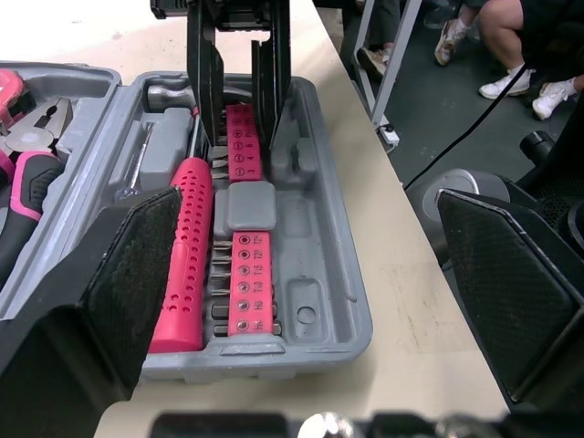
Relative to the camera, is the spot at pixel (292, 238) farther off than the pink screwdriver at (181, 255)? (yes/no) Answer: Yes.
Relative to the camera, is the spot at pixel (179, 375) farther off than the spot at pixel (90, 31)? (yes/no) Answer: No.
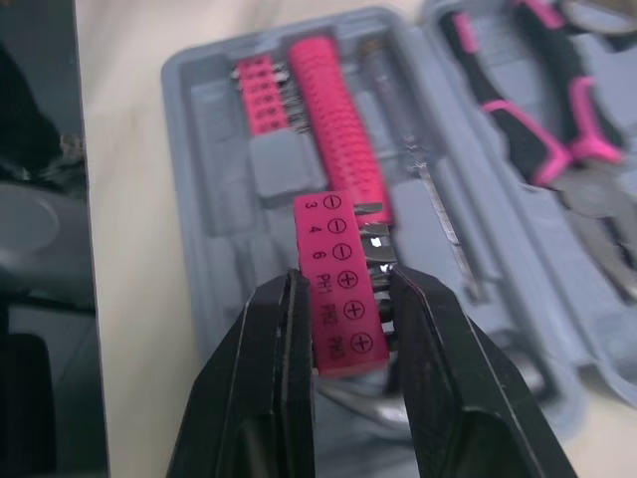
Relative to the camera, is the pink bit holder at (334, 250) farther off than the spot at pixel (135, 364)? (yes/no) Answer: No.
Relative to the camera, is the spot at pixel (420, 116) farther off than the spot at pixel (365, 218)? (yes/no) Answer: Yes.
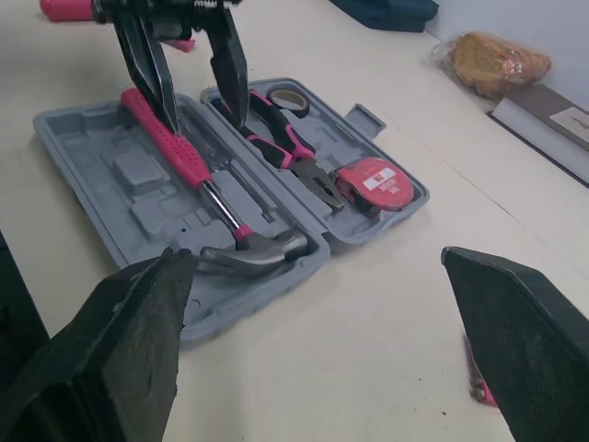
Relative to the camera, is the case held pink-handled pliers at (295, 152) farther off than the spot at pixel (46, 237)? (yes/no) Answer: Yes.
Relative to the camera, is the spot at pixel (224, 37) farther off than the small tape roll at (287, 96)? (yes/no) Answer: No.
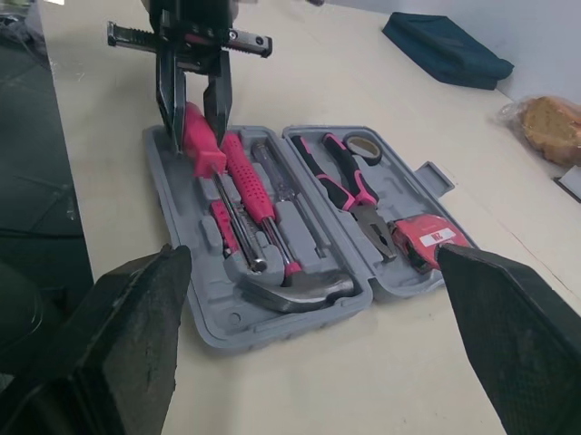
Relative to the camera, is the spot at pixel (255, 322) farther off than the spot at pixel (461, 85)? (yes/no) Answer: No.
